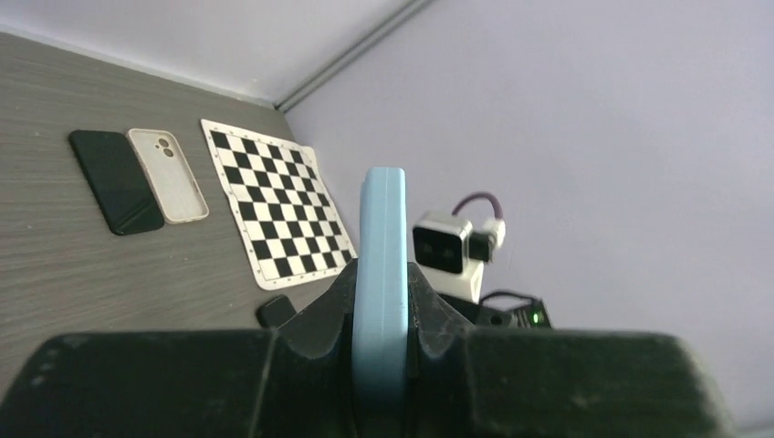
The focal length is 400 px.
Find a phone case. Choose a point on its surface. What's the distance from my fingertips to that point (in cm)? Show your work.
Where the fingertips would meet: at (378, 268), depth ≈ 14.9 cm
Phone case: at (154, 143), depth ≈ 59.6 cm
Ahead = object depth − fingertip depth = 59.6 − 14.9 = 44.7 cm
Right of the fingertips ≈ -35.1 cm
Down from the fingertips ≈ -13.5 cm
Straight-line distance = √(ahead² + right² + down²) = √(44.7² + (-35.1)² + (-13.5)²) = 58.4 cm
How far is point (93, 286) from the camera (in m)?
0.436
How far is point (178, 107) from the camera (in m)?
0.681
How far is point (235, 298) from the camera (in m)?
0.595
